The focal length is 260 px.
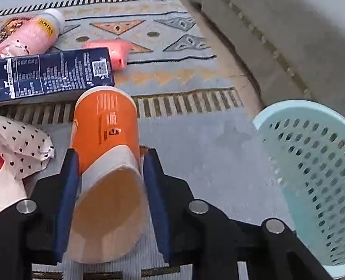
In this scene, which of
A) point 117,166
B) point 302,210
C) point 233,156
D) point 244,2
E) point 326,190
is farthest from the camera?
point 244,2

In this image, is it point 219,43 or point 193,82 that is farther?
point 219,43

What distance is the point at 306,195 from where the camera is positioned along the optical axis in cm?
47.1

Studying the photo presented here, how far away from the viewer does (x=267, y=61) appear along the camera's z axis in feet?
2.50

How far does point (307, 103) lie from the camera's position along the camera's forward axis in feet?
1.25

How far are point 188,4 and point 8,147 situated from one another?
1.34 m

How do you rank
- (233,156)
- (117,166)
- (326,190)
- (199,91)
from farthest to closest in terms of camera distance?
1. (326,190)
2. (199,91)
3. (233,156)
4. (117,166)

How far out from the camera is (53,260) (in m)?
0.07

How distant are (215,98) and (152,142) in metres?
0.09

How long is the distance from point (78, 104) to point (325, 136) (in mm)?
417

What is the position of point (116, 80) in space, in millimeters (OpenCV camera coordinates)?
(-60, -64, 275)

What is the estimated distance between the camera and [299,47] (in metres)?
0.61

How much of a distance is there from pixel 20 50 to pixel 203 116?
20.6cm

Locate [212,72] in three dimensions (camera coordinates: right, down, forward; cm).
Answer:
(5.0, -7.9, 30.2)

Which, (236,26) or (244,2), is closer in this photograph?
(244,2)

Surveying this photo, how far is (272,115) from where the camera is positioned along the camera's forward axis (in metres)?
0.36

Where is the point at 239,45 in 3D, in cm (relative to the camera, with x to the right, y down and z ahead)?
(26.3, -34.0, 90.6)

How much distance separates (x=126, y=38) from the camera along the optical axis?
1.088 ft

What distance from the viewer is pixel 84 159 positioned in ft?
0.40

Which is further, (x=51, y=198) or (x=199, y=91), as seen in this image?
(x=199, y=91)

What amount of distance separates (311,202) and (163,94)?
39.5 centimetres

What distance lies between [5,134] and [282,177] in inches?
19.38

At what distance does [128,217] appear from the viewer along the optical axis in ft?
0.45
